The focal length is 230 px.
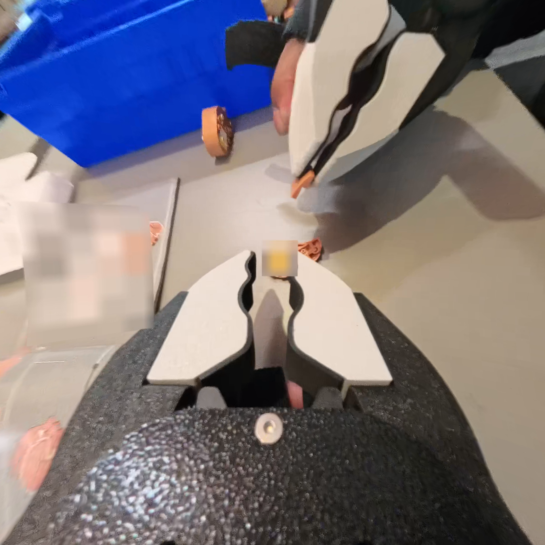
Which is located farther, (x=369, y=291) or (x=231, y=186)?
(x=231, y=186)

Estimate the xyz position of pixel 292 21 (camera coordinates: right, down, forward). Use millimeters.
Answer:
(11, -138, 126)

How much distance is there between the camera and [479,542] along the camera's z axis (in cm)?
3.6

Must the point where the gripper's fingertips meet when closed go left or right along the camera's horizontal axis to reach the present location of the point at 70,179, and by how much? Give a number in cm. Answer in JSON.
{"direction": "left", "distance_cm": 26.7}

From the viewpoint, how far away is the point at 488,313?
13.7 centimetres

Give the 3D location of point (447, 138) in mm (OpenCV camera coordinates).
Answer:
(151, -116, 198)

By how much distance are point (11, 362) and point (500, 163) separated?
1.235ft

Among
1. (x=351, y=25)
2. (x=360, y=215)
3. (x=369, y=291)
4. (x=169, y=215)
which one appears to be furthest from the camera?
(x=169, y=215)

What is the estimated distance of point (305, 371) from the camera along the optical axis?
0.229 feet

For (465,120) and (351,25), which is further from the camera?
(465,120)

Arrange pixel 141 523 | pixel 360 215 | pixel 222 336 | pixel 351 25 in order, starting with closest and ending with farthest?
1. pixel 141 523
2. pixel 222 336
3. pixel 351 25
4. pixel 360 215

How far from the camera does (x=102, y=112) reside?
0.25 m

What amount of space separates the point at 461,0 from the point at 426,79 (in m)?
0.03

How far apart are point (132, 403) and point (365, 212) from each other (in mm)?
187

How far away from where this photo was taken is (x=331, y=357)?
2.69 inches

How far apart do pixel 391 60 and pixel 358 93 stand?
0.090ft

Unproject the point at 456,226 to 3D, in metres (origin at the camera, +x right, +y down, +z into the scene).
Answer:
(0.132, -0.033, 0.164)

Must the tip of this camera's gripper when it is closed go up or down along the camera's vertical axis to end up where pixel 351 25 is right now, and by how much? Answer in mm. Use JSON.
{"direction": "up", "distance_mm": 103}

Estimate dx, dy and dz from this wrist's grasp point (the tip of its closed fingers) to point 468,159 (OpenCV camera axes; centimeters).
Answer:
(15.9, -8.1, 4.2)

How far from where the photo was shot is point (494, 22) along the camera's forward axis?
0.20m

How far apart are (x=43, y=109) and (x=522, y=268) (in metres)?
0.44

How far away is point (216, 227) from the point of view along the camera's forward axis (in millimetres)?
212

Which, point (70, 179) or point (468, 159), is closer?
point (468, 159)

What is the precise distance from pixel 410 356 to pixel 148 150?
352 mm

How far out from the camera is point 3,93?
219 mm

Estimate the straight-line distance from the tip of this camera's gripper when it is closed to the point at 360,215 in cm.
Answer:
9.0

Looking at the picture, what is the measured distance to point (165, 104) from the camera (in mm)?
254
